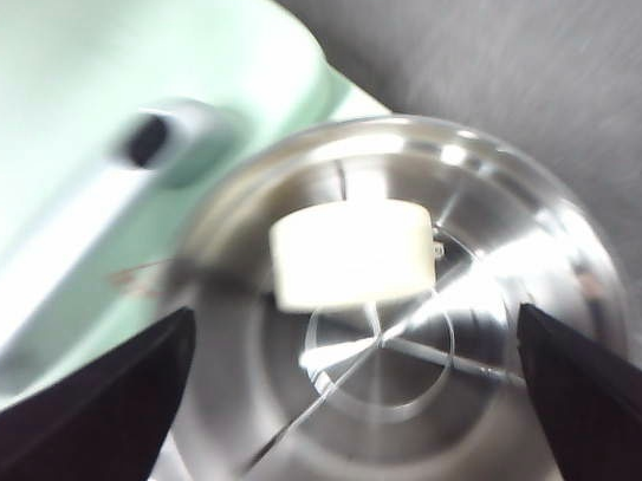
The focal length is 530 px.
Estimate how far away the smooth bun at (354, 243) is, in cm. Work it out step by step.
Real span ≈ 3.7 cm
Opposite edges: (350, 201), (361, 305)
Apparent span = √((361 - 350)² + (305 - 201)²) = 105 px
Distance = focal length · real span / apparent span = 530 · 3.7 / 105 = 18.7 cm
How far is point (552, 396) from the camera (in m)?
0.103
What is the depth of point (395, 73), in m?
0.335
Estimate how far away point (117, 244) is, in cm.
21.7
